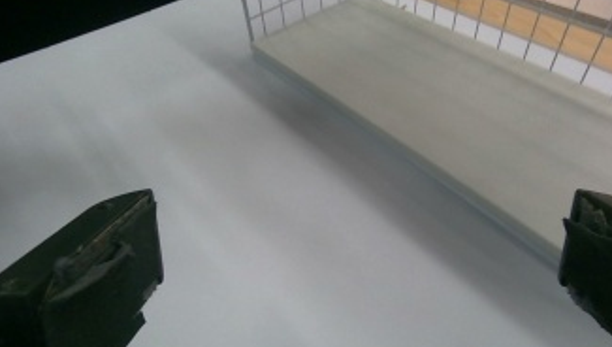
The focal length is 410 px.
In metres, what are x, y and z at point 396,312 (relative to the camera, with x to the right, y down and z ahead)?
(0.051, 0.078, 0.227)

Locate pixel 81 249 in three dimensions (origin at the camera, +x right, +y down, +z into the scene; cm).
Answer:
(-3.3, 1.1, 6.2)

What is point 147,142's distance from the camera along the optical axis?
1.132 feet

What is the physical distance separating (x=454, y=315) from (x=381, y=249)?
5.7 centimetres

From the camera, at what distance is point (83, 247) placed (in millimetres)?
62

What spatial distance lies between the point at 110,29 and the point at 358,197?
378mm

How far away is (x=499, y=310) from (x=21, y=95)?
17.79 inches

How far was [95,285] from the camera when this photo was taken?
0.062 metres

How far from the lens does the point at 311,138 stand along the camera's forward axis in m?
0.329

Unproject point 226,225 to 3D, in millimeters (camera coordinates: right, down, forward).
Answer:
(-53, 35, 280)

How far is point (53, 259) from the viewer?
0.193ft

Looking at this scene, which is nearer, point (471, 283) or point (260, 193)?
point (471, 283)

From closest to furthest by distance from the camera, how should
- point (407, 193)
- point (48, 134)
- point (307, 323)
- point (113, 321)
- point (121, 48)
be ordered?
1. point (113, 321)
2. point (307, 323)
3. point (407, 193)
4. point (48, 134)
5. point (121, 48)

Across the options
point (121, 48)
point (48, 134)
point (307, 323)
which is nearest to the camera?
point (307, 323)

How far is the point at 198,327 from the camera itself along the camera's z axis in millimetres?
234

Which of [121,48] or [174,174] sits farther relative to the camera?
[121,48]

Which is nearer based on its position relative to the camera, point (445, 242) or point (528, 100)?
point (445, 242)

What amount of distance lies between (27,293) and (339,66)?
1.117 ft

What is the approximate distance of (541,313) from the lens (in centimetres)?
21.7

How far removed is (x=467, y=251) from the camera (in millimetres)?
247

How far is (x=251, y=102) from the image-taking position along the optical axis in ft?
1.205

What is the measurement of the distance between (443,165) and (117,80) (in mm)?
322

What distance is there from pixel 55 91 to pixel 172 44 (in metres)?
0.123
